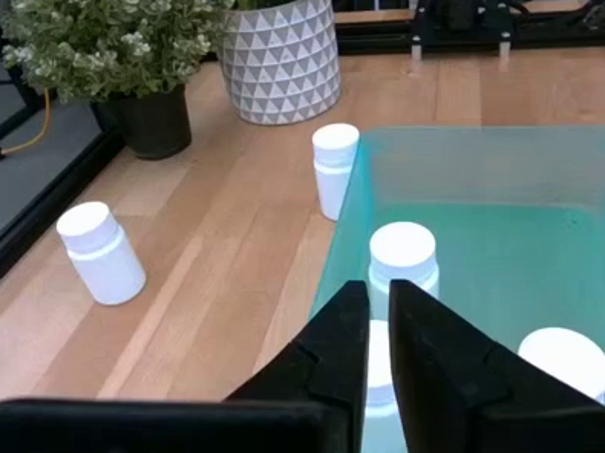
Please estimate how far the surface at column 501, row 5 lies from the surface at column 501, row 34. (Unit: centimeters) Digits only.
5.9
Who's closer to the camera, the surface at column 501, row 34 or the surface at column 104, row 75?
surface at column 104, row 75
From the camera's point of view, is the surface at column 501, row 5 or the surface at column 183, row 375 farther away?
surface at column 501, row 5
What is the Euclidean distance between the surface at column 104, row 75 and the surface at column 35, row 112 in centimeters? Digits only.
309.7
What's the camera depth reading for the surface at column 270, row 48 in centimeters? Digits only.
49.1
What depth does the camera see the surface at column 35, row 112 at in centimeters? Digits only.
307.2
